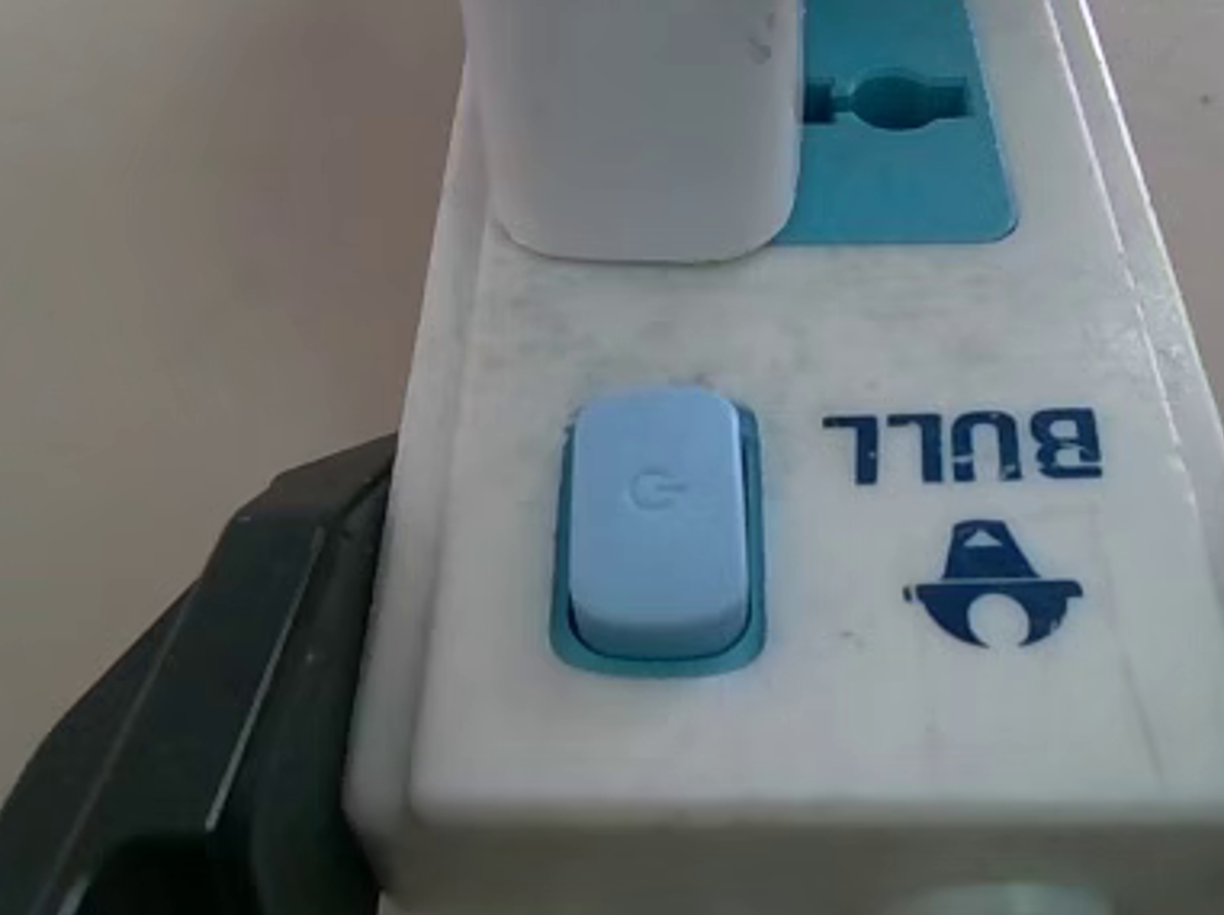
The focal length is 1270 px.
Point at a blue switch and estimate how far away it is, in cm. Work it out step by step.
Position in the image: (660, 531)
Edge pixels: (560, 524), (756, 524)
Span in pixels = 756 - 560 = 196 px
Physical span ≈ 1.2 cm
Distance from the camera = focal length × physical span / span in pixels = 1270 × 1.2 / 196 = 7.8 cm
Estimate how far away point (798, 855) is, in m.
0.074
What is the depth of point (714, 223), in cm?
9.2
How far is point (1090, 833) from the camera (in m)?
0.072
